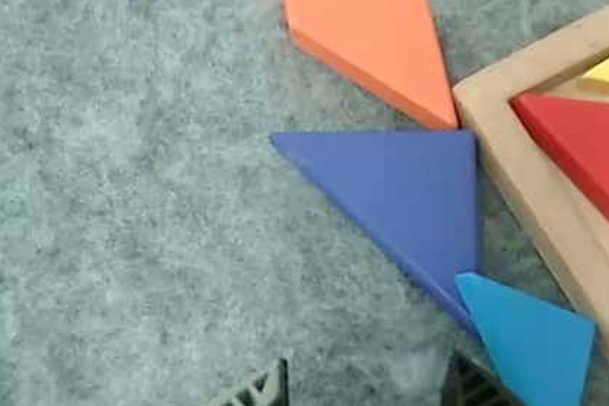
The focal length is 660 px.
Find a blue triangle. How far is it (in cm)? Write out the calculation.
Pixel: (530, 345)
Edge pixels: (468, 273), (583, 387)
Size in pixels = sqrt((583 - 468)**2 + (387 - 273)**2) = 162 px
True size ~ 3.4 cm
Depth = focal length * true size / size in pixels = 660 * 3.4 / 162 = 13.9 cm
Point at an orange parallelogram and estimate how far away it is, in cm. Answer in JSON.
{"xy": [370, 28], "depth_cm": 15.8}
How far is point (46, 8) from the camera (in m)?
0.166
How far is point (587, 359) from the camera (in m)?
0.139
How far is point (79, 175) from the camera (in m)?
0.157
